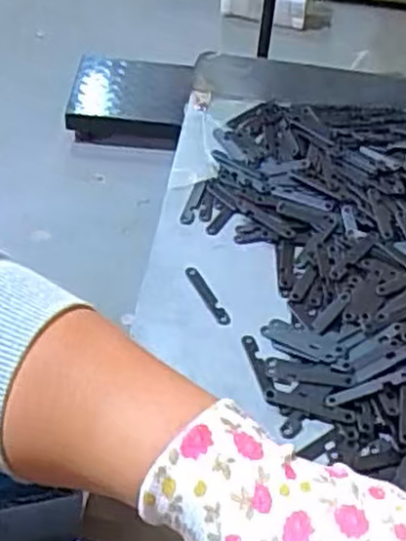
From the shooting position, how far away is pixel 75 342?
320mm

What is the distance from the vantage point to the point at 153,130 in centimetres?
181.7

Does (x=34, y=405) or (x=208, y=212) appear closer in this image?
(x=34, y=405)

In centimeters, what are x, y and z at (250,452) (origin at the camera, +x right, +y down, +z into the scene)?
(1.9, 7.4, 29.7)

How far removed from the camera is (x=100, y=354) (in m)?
0.322

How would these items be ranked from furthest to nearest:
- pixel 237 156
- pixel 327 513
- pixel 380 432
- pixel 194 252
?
pixel 237 156, pixel 194 252, pixel 380 432, pixel 327 513

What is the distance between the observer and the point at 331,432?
408 mm

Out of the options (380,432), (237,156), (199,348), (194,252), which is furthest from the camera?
(237,156)

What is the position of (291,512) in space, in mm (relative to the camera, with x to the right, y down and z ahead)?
(34, 93, 281)

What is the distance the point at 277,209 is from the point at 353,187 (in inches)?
2.36

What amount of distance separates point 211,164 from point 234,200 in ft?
0.151

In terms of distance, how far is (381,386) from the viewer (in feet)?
1.379

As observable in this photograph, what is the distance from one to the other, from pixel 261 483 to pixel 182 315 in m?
0.194

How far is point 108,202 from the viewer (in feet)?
5.833

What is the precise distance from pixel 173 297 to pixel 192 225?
0.074 meters

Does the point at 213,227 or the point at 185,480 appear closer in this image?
the point at 185,480

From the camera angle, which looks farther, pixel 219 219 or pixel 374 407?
pixel 219 219

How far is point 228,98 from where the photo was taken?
2.142 feet

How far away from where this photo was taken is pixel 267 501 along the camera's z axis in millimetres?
282

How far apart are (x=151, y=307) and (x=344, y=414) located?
139mm

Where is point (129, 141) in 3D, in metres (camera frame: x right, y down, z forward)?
(-0.181, -0.316, 1.838)

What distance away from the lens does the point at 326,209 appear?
21.15 inches

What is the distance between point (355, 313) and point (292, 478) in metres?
0.187
